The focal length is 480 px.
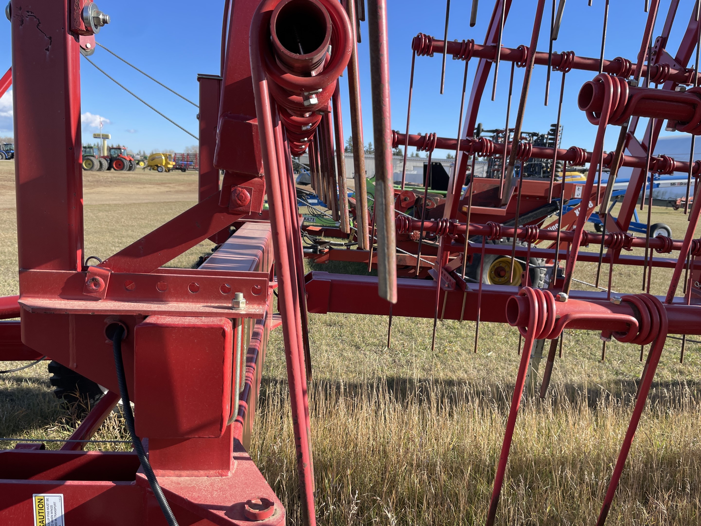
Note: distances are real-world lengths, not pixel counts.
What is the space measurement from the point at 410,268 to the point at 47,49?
5820 millimetres

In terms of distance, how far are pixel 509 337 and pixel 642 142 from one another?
2.56m

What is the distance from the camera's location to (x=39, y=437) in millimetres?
2846

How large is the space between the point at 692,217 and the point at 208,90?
2615 millimetres

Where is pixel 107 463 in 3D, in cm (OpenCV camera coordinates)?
(-83, 68, 163)

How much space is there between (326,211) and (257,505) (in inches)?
299

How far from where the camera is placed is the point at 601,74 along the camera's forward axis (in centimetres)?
120

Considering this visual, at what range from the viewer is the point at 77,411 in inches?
121

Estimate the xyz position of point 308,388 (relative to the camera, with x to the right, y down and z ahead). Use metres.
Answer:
(-0.27, 0.79, 3.03)

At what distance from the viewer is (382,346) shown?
475 cm

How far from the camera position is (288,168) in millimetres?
1911

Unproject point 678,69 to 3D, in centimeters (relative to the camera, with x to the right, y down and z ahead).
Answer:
(208, -123, 304)

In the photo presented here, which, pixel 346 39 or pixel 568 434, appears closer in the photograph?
pixel 346 39

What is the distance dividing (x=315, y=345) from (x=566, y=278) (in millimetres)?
3488

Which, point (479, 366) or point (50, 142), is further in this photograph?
point (479, 366)

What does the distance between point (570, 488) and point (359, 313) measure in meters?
1.38

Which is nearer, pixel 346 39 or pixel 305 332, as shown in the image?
pixel 346 39

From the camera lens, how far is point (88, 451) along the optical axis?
164 cm

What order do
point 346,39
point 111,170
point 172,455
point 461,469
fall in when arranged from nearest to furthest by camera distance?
point 346,39
point 172,455
point 461,469
point 111,170

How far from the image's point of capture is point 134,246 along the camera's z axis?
61.2 inches

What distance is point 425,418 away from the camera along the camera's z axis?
9.98 feet

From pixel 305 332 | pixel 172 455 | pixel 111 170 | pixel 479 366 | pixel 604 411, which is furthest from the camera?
pixel 111 170

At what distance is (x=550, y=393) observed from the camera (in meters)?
3.63
